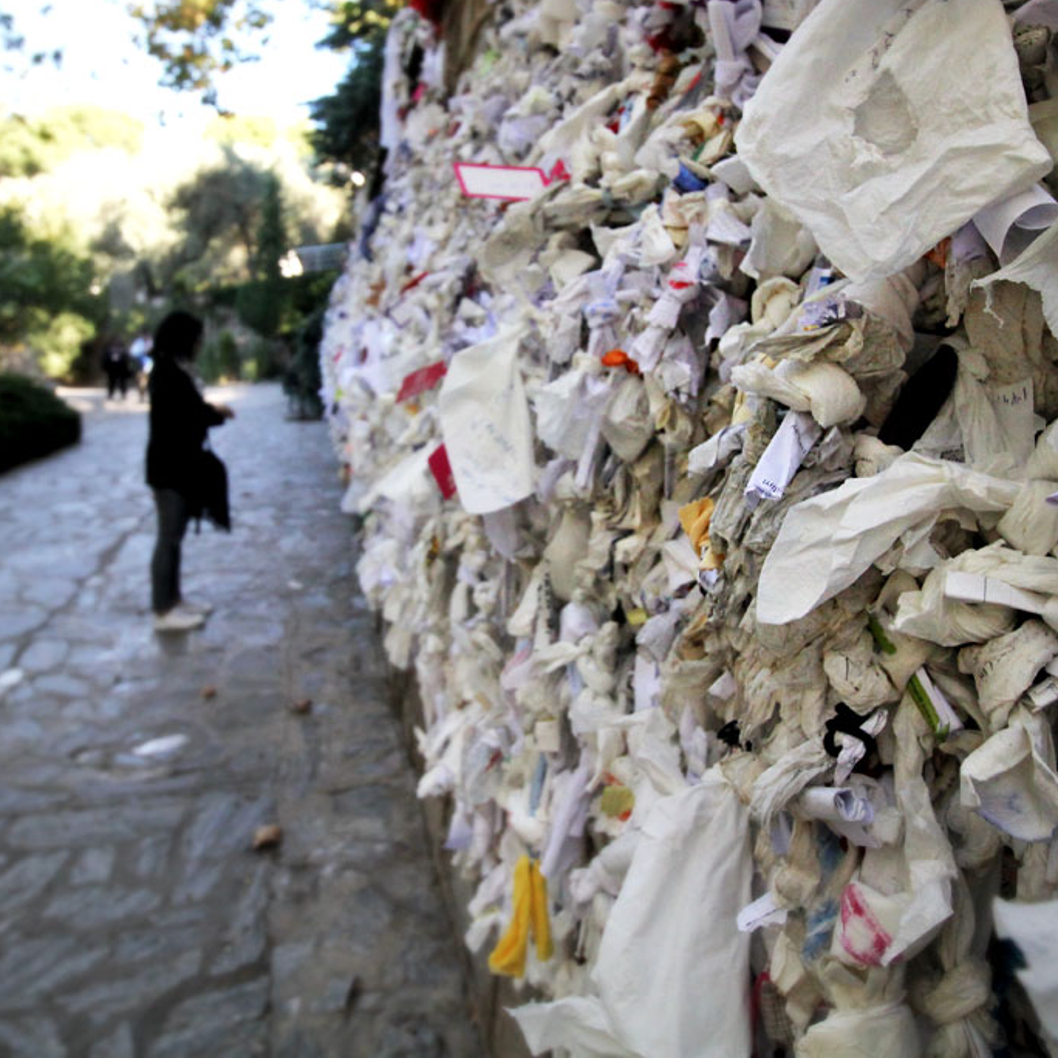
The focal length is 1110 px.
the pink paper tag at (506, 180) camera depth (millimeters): 1204
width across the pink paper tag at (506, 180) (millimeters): 40
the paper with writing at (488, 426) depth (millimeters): 1165
